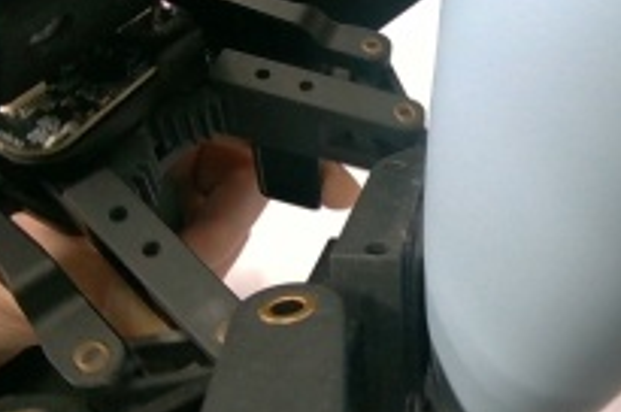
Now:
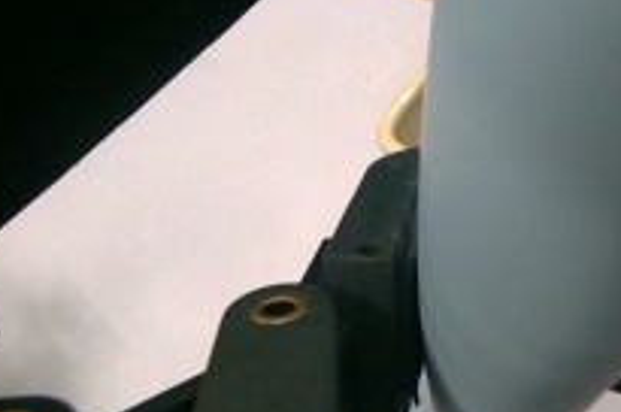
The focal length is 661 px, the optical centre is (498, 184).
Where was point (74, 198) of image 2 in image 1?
[432, 11]
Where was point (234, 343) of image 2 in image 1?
on the gripper
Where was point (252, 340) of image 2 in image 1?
on the gripper
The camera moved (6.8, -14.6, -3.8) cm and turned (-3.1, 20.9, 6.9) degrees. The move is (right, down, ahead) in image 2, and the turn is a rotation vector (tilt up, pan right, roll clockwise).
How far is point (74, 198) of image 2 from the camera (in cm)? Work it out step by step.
Match in image 1: (432, 11)
Lens distortion: small
Without the rotation = (432, 11) rotated by (3.1, -20.9, -6.9) degrees = (137, -25)
Parallax in y = -25 − 198 = -223 px
Pixels from centre = -25 − 184 = -209 px
Depth = (focal length × move down − pixels from centre × move ahead) ÷ parallax = (661 × (-14.6) − (-209) × (-3.8)) ÷ (-223) = (-9650.6 − 794.2) ÷ (-223) = -10444.8 ÷ (-223) = 46.8 cm
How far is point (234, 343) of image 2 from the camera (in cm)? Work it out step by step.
Match in image 1: it moves with the camera, so can't triangulate
Estimated depth ≈ 6.7 cm
